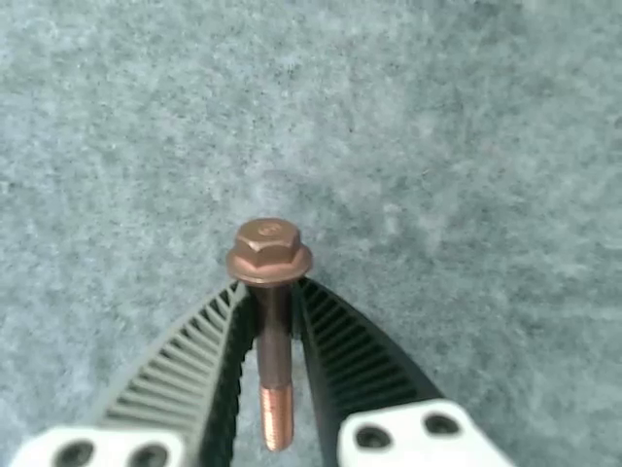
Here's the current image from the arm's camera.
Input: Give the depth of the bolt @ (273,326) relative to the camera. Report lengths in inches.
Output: 4.7
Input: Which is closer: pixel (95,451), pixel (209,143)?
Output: pixel (95,451)
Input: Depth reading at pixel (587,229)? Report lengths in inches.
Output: 5.9
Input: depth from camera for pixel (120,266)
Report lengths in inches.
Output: 5.8
